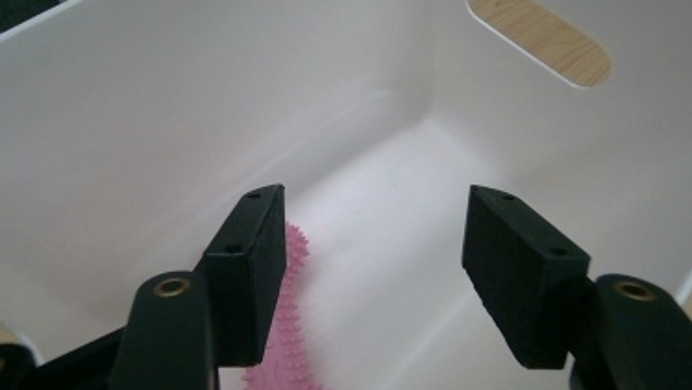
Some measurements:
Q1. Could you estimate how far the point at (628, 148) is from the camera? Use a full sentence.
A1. The point at (628, 148) appears at a camera distance of 0.194 meters.

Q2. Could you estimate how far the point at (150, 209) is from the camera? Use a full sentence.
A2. The point at (150, 209) appears at a camera distance of 0.214 meters.

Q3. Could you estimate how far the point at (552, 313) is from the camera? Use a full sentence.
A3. The point at (552, 313) appears at a camera distance of 0.073 meters.

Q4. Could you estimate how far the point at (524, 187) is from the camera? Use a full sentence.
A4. The point at (524, 187) appears at a camera distance of 0.261 meters.

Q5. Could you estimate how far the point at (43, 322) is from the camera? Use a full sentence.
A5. The point at (43, 322) appears at a camera distance of 0.158 meters.

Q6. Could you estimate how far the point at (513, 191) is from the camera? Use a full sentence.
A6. The point at (513, 191) appears at a camera distance of 0.267 meters.

